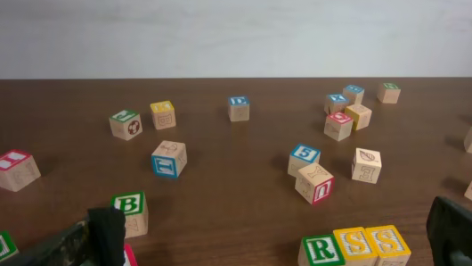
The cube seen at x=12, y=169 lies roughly 34.6 centimetres from the fingertips.
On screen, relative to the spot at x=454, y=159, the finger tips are lower.
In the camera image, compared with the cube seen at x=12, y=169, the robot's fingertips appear lower.
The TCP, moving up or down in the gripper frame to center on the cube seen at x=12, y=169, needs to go 11.3 centimetres down.
